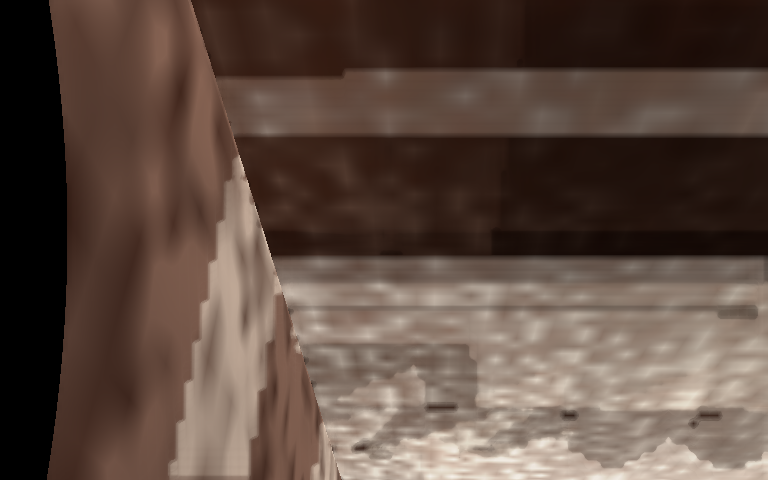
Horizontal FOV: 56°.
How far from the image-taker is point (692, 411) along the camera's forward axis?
320 millimetres

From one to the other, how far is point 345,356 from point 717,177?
0.155 metres

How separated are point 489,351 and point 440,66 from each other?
145mm

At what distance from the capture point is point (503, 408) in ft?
1.066

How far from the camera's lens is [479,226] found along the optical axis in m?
0.212

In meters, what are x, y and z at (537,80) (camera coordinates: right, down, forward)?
(0.035, -0.036, 0.164)

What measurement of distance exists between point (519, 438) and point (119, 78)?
35.8 centimetres

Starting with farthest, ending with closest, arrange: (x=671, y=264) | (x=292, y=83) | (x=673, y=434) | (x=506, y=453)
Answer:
(x=506, y=453)
(x=673, y=434)
(x=671, y=264)
(x=292, y=83)

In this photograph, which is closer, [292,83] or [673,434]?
[292,83]

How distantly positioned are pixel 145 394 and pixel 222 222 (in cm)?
1.1

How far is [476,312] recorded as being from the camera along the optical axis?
9.99 inches

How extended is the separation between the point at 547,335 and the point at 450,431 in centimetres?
10.7

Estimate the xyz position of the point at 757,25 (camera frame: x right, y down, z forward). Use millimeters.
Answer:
(78, -45, 150)

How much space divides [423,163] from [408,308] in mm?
78

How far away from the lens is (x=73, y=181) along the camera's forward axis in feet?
0.061

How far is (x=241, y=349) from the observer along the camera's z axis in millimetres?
36

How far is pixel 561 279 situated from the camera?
23.4 cm

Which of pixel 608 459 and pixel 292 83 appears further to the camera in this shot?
pixel 608 459

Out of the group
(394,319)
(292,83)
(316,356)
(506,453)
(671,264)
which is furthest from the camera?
(506,453)

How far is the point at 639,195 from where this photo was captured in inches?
7.76

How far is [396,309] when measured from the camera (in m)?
0.254

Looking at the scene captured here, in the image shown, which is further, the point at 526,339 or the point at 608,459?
the point at 608,459

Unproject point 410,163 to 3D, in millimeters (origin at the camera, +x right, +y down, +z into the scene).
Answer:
(7, -20, 190)
